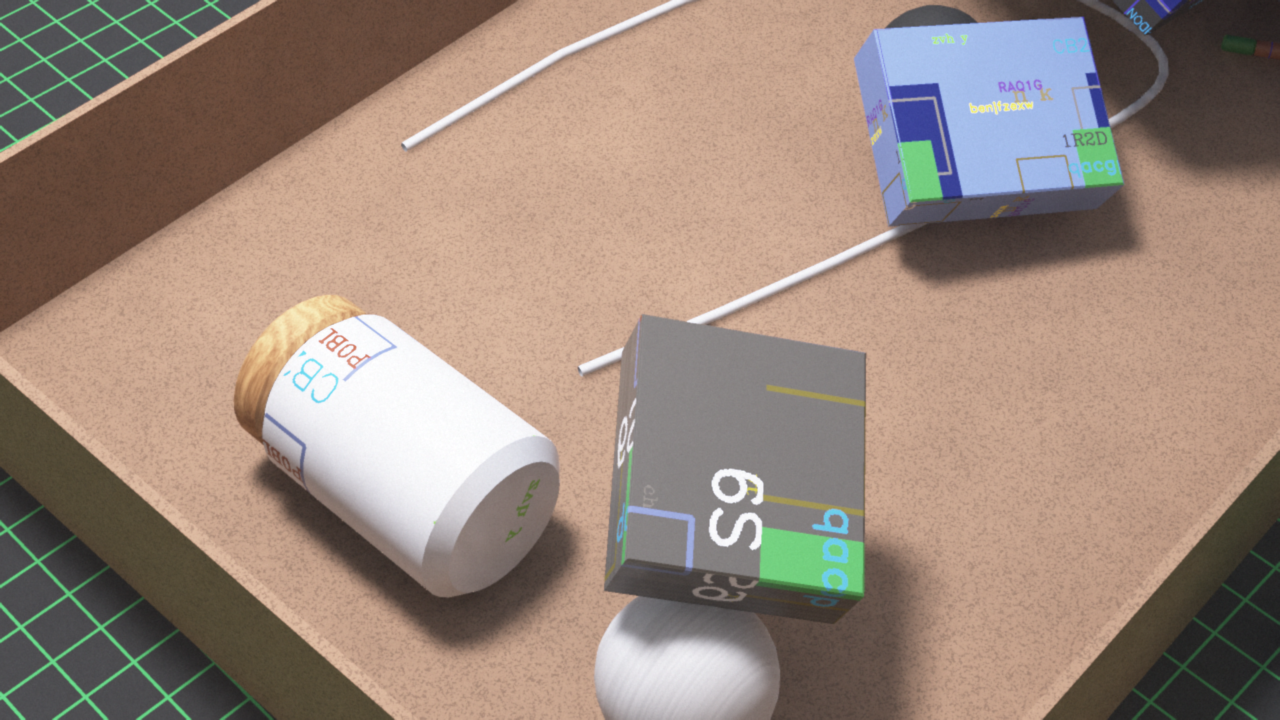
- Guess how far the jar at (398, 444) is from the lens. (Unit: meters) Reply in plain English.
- Seen from the camera, the jar at (398, 444) lies at a depth of 0.587 meters.
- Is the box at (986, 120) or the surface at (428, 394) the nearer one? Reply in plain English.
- Depth-wise, of the box at (986, 120) and the surface at (428, 394), the nearer is the surface at (428, 394).
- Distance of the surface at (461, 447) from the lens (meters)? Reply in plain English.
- The surface at (461, 447) is at a depth of 0.583 meters.
